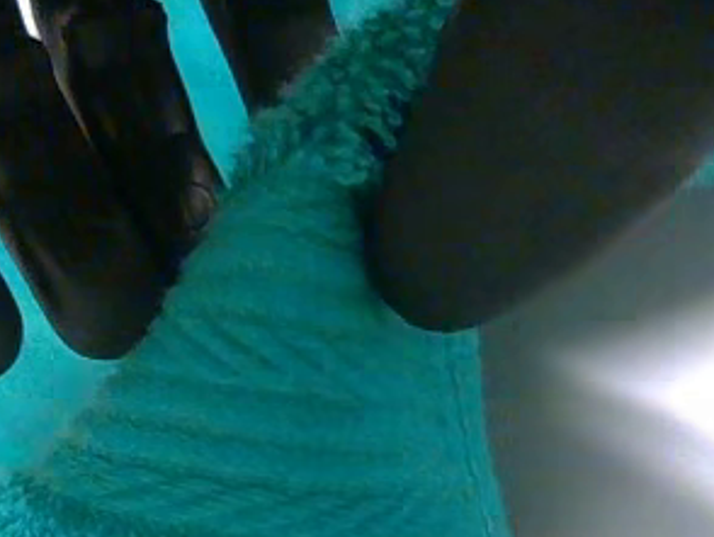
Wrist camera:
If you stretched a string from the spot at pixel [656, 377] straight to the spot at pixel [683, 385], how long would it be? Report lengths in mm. Around 4 millimeters.
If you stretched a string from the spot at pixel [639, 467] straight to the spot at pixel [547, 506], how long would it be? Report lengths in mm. Around 15 millimeters.
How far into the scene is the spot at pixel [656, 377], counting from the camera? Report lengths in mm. Around 155 millimeters.
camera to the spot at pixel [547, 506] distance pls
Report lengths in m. Around 0.144 meters.
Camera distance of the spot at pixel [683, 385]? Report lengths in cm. Around 15.2 centimeters.
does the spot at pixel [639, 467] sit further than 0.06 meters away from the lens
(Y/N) Y.
